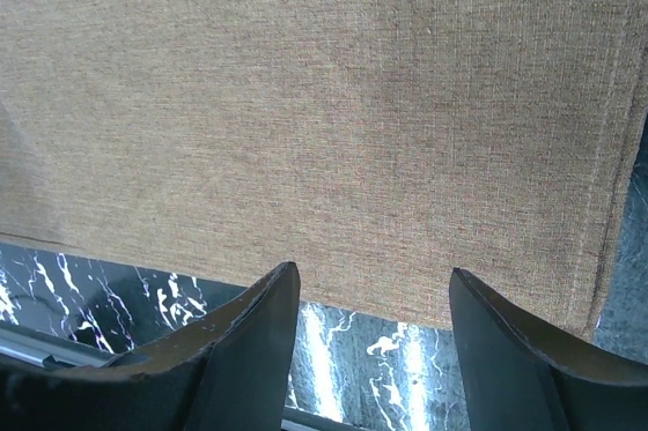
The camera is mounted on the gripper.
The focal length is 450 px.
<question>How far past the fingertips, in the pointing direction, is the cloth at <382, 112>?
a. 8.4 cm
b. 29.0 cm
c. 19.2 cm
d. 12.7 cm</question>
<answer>a</answer>
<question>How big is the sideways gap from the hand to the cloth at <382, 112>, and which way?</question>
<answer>Right 0.5 cm</answer>
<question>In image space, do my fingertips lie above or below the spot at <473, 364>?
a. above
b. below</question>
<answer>a</answer>
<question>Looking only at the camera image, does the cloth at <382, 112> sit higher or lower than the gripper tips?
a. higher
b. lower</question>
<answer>a</answer>
